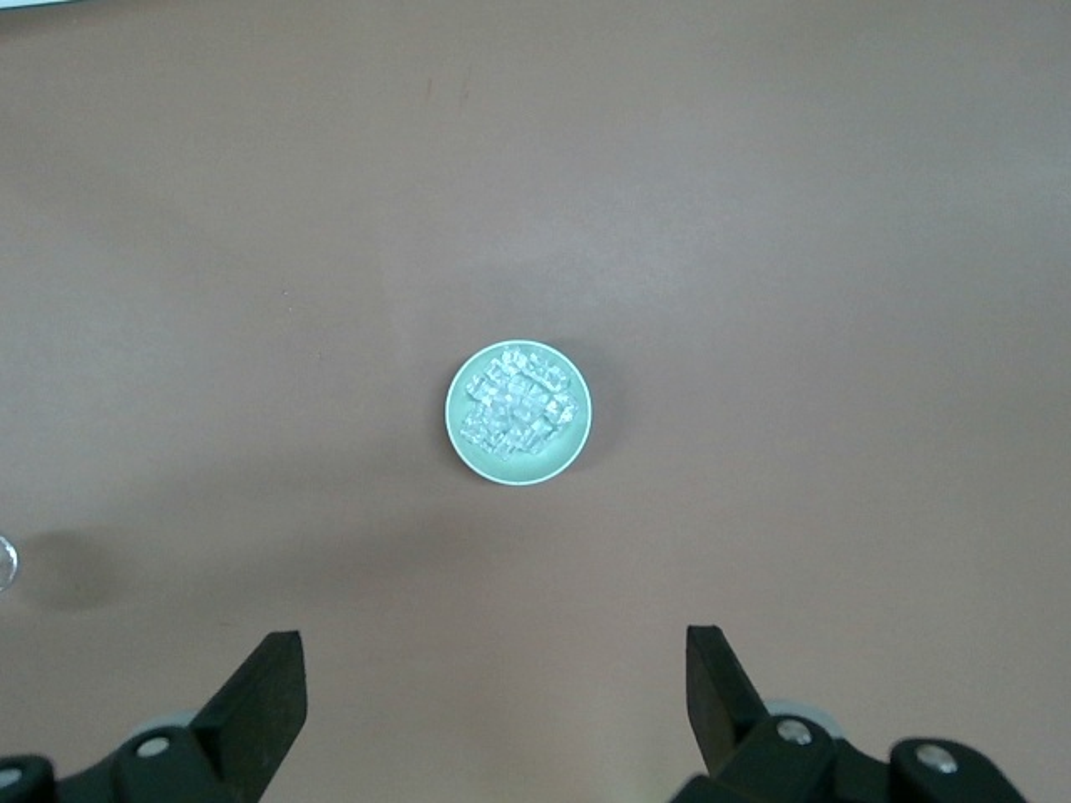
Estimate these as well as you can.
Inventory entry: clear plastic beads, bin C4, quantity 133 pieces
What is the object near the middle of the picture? A small bowl of clear pieces
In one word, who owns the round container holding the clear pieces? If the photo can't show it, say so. Unknown
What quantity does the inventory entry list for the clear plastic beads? 133 pieces
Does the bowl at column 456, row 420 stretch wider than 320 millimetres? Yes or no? no
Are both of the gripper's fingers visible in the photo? Yes, both gripper fingers are visible.
